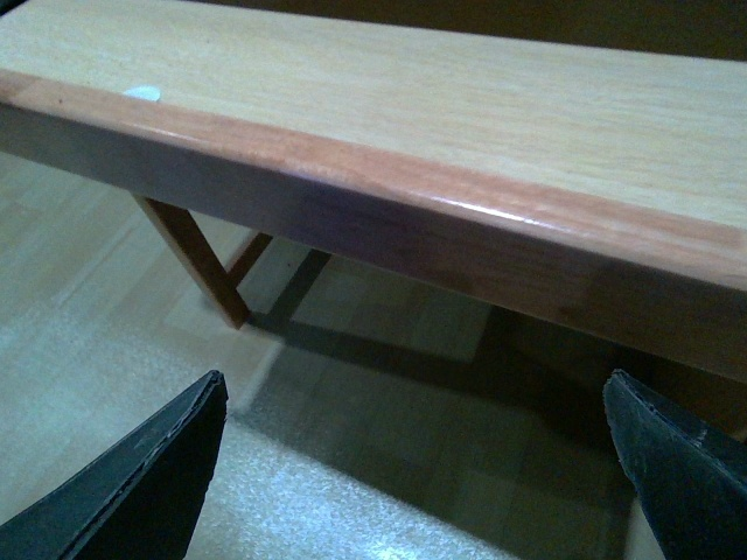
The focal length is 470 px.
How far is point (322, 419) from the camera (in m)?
0.857
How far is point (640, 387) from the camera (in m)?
0.091
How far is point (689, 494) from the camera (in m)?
0.077
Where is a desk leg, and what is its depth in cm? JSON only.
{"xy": [175, 222], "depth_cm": 71.8}
